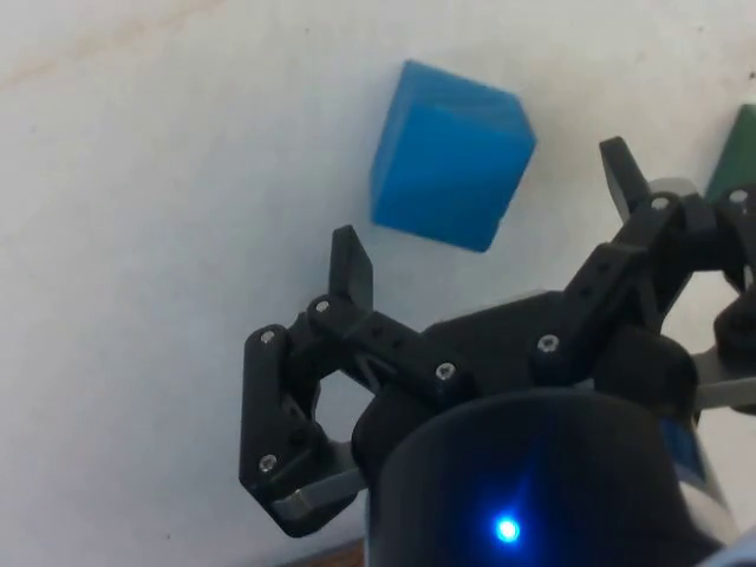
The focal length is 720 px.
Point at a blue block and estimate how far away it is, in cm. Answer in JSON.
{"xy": [457, 142], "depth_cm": 25.5}
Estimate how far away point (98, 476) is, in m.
0.426
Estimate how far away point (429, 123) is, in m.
0.252
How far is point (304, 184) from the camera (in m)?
0.321
